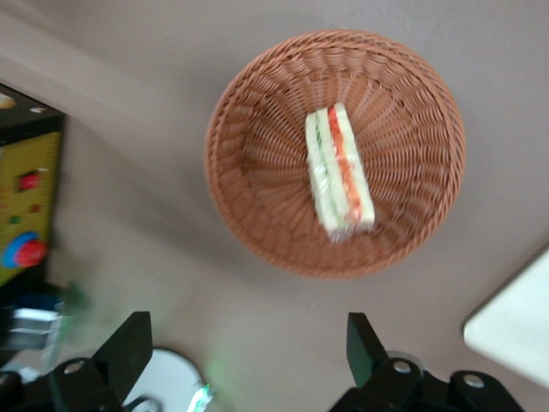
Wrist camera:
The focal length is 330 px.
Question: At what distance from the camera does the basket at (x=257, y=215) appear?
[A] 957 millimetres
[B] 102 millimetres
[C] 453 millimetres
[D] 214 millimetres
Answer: C

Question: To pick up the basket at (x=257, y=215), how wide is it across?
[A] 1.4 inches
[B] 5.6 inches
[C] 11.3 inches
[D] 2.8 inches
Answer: C

